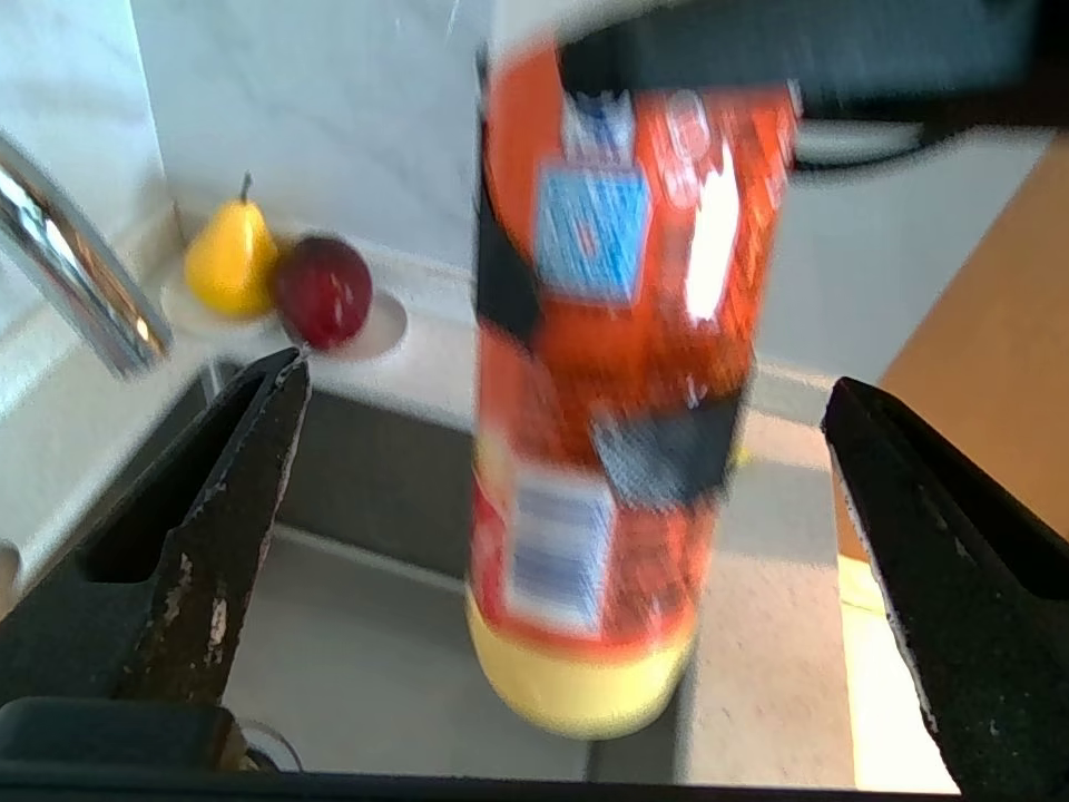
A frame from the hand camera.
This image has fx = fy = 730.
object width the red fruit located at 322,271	7 cm
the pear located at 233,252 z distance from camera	54 cm
